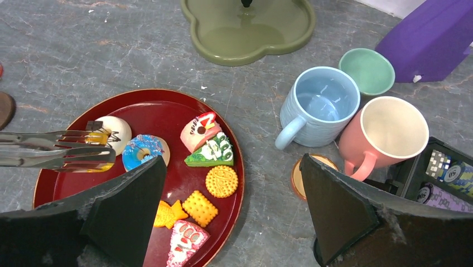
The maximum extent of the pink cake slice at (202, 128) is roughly 6 cm.
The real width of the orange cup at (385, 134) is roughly 8 cm.
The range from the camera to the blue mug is 40 cm.
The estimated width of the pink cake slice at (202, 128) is 4 cm.
